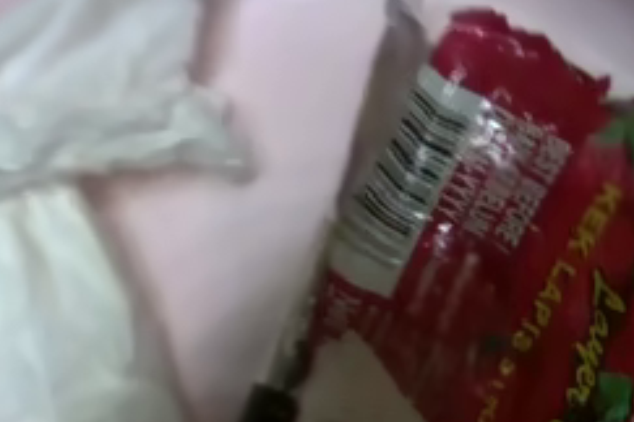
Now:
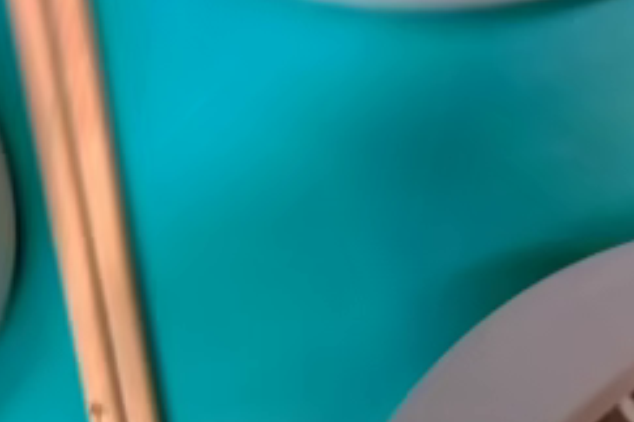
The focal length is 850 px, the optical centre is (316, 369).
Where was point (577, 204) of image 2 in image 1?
out of view
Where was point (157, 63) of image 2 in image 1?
out of view
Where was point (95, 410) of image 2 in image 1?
out of view
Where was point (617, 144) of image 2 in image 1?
out of view
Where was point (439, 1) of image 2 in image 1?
out of view
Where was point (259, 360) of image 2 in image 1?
out of view
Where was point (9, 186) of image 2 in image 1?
out of view
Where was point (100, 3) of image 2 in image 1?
out of view
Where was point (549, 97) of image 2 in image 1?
out of view
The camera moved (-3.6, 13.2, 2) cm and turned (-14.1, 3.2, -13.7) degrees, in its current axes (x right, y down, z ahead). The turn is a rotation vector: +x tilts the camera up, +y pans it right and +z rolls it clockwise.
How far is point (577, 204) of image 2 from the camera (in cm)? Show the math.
Same point in image 1: out of view, so can't triangulate
Depth by eye ≈ 15.2 cm
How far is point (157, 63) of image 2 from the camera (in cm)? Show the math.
Same point in image 1: out of view, so can't triangulate
Depth by eye ≈ 15.8 cm
